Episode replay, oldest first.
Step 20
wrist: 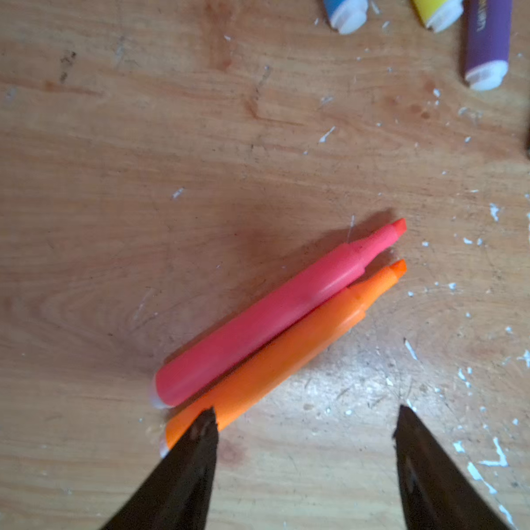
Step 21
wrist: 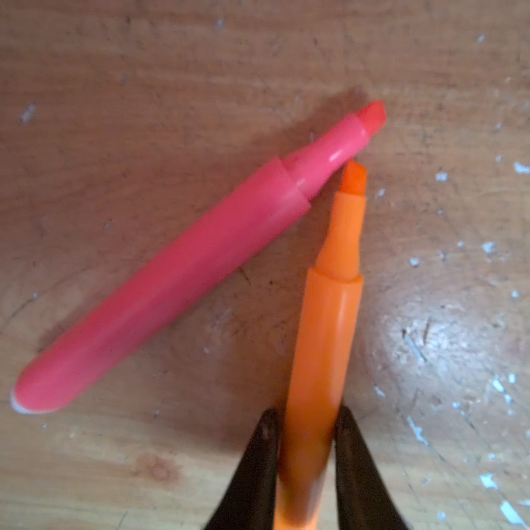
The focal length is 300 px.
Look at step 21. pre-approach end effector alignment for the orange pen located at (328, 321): right by 8 millimeters, up by 39 millimeters
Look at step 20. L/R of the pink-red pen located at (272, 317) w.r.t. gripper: left
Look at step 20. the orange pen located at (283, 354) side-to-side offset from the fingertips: left by 6 millimeters
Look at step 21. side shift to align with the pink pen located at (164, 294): left by 35 millimeters
